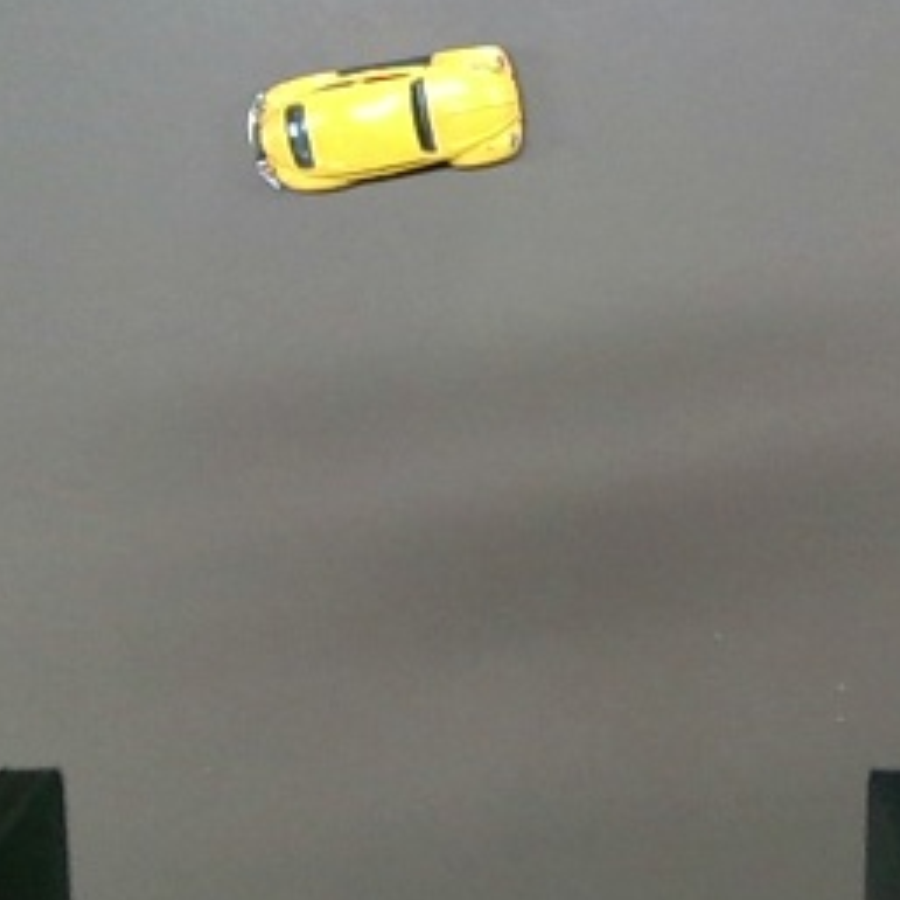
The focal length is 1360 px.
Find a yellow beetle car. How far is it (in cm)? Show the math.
Location: (355, 124)
Edges: (250, 141), (520, 99)
Apparent size = sqrt((520 - 250)^2 + (141 - 99)^2) = 273 px
Physical size ≈ 11.1 cm
Distance from the camera = focal length * physical size / apparent size = 1360 * 11.1 / 273 = 55.3 cm
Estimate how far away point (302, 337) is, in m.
0.582
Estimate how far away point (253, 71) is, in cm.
56.2
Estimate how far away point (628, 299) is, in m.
0.580
